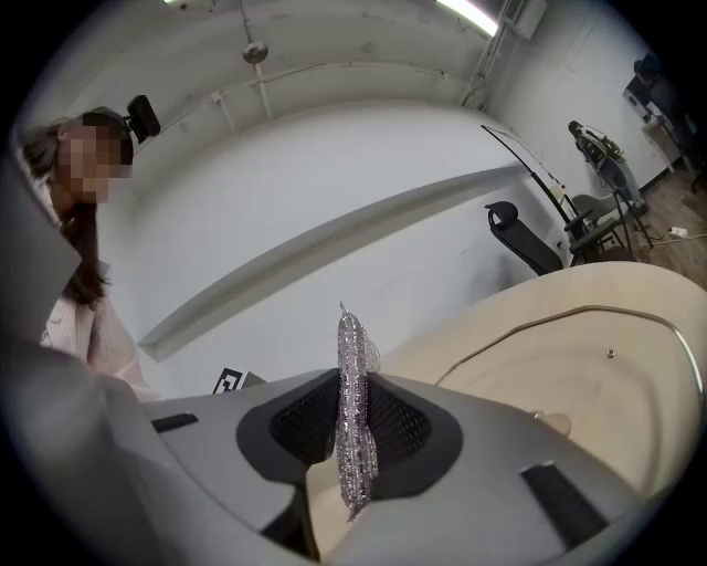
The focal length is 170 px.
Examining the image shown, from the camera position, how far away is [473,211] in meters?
1.171

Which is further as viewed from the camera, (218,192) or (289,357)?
(218,192)

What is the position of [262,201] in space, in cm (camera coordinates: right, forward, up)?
(-57.4, 90.8, 51.8)

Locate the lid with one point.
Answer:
(595, 365)

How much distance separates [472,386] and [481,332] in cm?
23.0

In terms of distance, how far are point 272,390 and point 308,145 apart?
5.258 ft

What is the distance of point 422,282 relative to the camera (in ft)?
3.141

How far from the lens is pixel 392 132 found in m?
1.220

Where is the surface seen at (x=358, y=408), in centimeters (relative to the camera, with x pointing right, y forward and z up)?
(0.3, 9.2, -7.9)

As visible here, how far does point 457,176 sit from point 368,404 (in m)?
1.579

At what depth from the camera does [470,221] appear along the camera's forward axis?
3.712 feet

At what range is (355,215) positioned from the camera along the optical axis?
36.82 inches

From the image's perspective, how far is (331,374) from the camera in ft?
0.317

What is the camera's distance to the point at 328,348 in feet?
2.697

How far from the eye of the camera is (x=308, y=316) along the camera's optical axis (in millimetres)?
867

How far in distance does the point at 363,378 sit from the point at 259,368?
0.927 metres

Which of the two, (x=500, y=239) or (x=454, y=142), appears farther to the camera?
(x=454, y=142)

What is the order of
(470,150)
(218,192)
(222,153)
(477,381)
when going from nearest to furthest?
1. (477,381)
2. (218,192)
3. (222,153)
4. (470,150)

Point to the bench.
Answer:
[574, 292]
